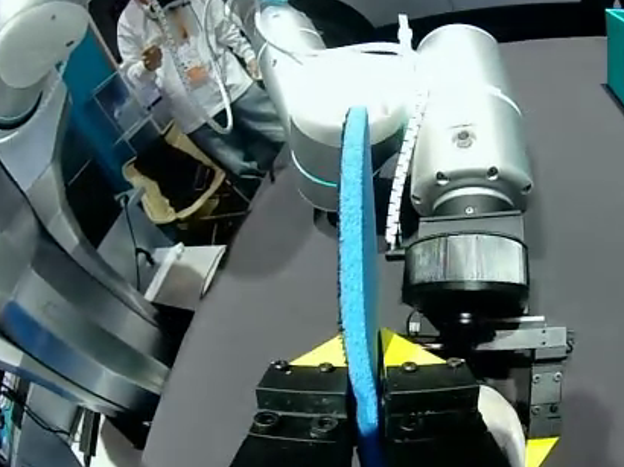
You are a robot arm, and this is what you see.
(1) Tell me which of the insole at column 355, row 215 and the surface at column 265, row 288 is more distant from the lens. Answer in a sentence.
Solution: My answer is the surface at column 265, row 288.
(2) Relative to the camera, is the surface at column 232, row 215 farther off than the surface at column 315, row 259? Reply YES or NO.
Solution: YES
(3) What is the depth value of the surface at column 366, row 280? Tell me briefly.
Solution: Roughly 3.7 inches from the viewpoint.
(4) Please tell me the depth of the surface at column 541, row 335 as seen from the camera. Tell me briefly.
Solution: Approximately 5.8 inches.
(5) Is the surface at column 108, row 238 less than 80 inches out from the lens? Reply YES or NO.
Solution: YES
